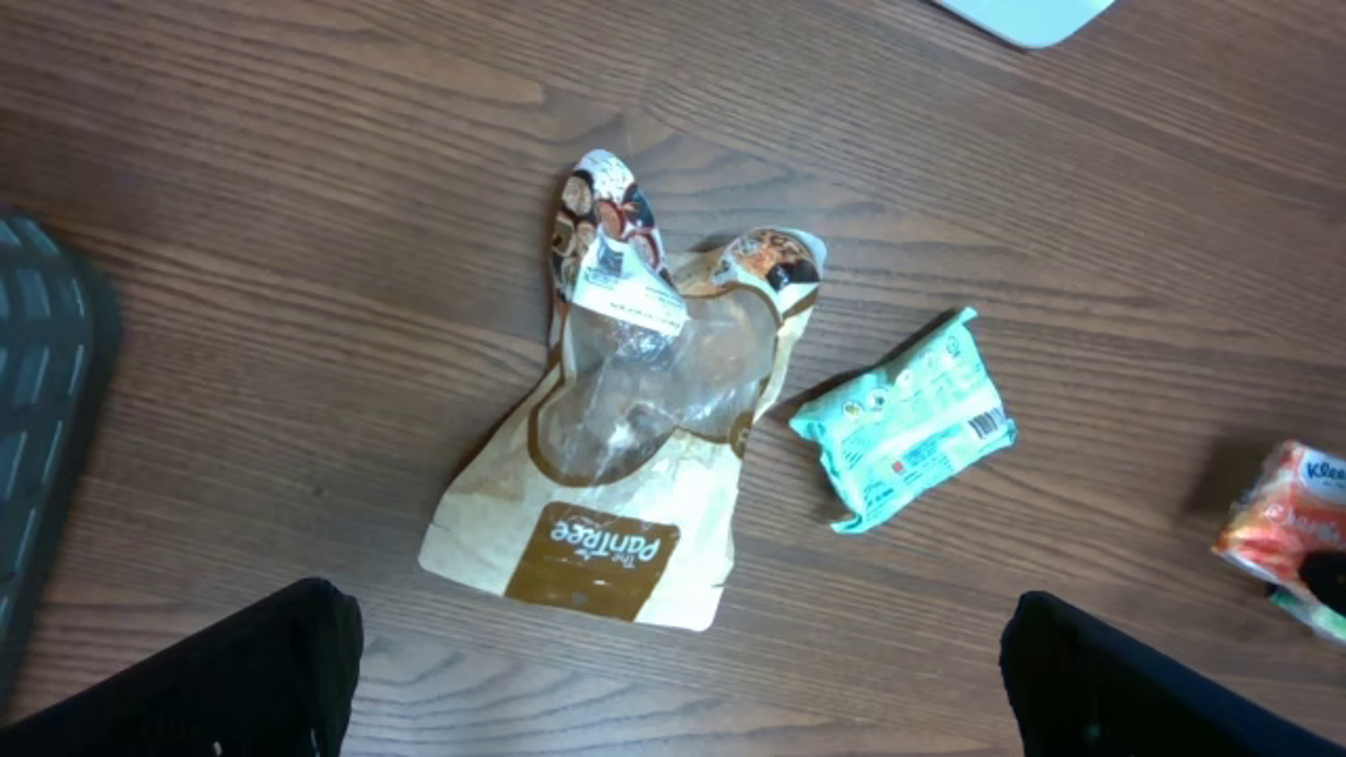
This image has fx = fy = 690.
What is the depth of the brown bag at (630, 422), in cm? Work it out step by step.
Real size ≈ 18.5 cm
Edges: (558, 604), (699, 252)
Size in the image = √((699 − 558)² + (604 − 252)²) = 379 px
Depth = focal length × real size ÷ size in the image = 690 × 18.5 ÷ 379 = 33.7 cm
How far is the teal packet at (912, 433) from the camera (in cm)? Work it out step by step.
Real size ≈ 7.0 cm
Edges: (873, 368), (942, 481)
Size in the image = √((942 − 873)² + (481 − 368)²) = 132 px
Depth = focal length × real size ÷ size in the image = 690 × 7.0 ÷ 132 = 36.6 cm
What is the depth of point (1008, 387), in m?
0.39
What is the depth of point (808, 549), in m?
0.38
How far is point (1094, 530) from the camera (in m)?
0.41
